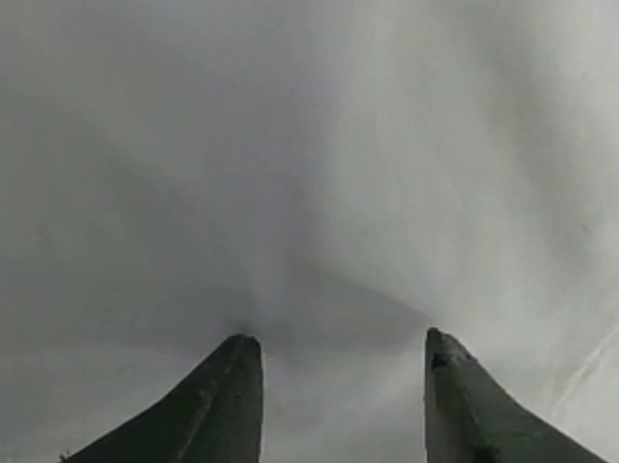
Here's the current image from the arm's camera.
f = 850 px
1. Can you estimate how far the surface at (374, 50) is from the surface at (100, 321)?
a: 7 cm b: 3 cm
a
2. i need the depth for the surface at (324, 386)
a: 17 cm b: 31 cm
a
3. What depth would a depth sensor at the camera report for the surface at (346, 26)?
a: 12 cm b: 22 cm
a
